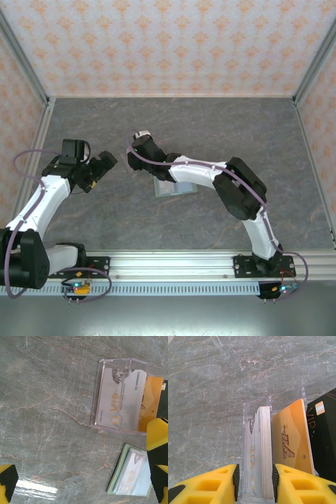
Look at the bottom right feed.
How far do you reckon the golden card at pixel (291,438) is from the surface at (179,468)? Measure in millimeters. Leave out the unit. 182
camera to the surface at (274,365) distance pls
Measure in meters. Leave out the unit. 0.223
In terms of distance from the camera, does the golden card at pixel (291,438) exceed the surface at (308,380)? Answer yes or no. no
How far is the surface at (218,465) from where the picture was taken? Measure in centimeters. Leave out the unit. 19.2
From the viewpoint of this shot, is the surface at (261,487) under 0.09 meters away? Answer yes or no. no
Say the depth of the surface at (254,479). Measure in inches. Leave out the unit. 5.2
